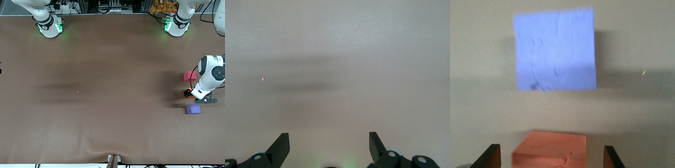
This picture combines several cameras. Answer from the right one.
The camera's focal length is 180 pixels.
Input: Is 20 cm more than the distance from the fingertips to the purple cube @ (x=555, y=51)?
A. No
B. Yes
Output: B. Yes
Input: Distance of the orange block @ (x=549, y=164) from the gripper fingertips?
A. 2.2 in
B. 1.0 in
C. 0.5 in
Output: B. 1.0 in
